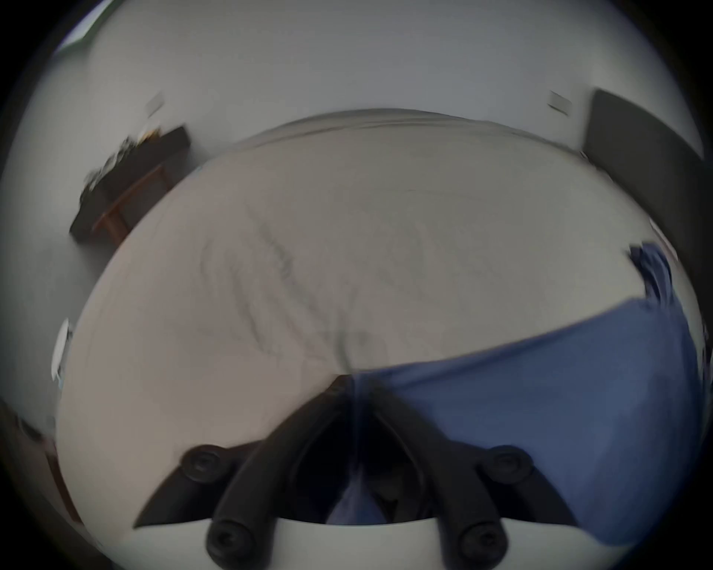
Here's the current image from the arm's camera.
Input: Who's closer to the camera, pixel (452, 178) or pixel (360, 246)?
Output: pixel (360, 246)
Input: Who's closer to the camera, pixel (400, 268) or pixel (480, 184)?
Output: pixel (400, 268)
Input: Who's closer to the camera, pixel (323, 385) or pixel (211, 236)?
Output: pixel (323, 385)
